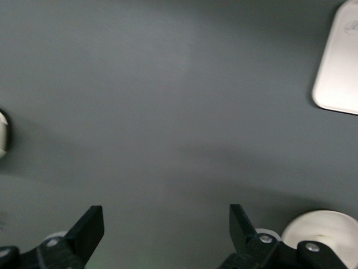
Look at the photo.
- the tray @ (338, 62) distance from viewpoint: 460 mm
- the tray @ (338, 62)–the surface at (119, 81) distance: 484 mm
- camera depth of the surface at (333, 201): 529 mm
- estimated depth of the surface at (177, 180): 545 mm
